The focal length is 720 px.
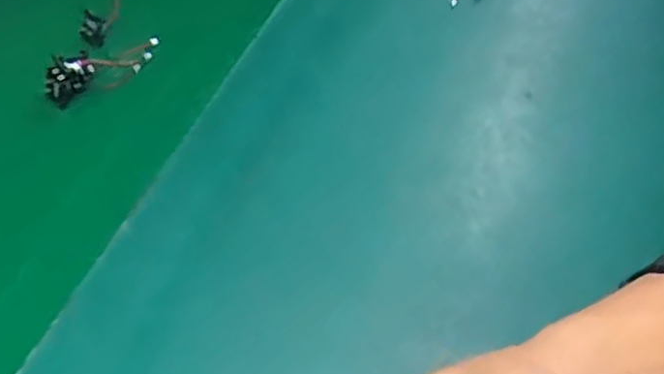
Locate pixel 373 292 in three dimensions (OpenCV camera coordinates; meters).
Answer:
(0.026, 0.066, 0.456)

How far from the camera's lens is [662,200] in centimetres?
44.0

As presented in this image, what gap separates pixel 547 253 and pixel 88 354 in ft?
0.927

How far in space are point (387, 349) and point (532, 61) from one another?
22.7cm

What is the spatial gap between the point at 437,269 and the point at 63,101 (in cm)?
27.3

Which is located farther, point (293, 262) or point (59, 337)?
point (293, 262)

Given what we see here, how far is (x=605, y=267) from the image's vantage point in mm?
454

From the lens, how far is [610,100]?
48.4 centimetres

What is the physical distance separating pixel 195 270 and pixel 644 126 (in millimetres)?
303

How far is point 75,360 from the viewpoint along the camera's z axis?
379 mm

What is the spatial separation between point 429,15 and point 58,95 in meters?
0.273

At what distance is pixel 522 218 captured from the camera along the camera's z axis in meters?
0.473

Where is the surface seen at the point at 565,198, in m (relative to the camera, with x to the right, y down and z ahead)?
(0.156, 0.007, 0.472)

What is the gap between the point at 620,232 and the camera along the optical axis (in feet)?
1.497

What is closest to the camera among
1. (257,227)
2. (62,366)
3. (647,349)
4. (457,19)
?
(647,349)

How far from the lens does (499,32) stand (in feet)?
1.730

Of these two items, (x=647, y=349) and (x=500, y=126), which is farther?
(x=500, y=126)

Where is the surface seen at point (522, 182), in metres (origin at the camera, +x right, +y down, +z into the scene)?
(0.129, -0.003, 0.480)

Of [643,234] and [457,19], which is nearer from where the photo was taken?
[643,234]

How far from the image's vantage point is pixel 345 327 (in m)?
0.443

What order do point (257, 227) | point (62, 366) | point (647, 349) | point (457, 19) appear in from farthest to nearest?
point (457, 19) → point (257, 227) → point (62, 366) → point (647, 349)

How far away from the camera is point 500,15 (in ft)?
1.770

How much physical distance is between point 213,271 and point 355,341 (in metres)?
0.096
